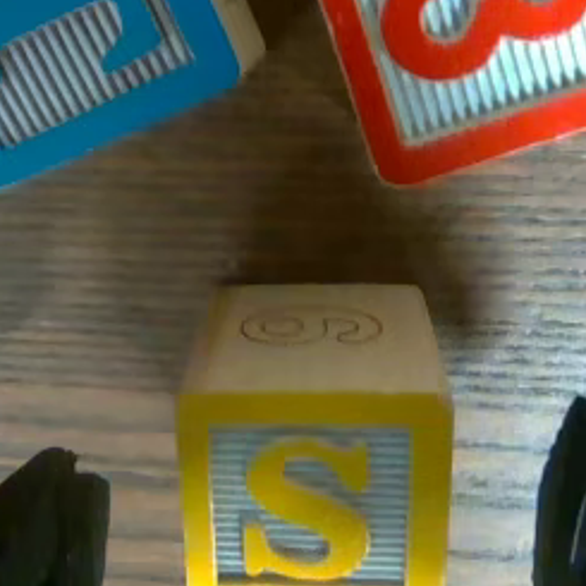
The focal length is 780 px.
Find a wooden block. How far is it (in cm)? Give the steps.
Pixel: (314, 400)
Edges: (180, 449), (450, 449)
Apparent span = 450 - 180 = 270 px
Real span ≈ 3.1 cm
Depth = focal length × real span / apparent span = 780 × 3.1 / 270 = 9.0 cm
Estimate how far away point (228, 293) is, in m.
0.114
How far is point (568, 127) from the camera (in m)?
0.076
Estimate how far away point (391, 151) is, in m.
0.077
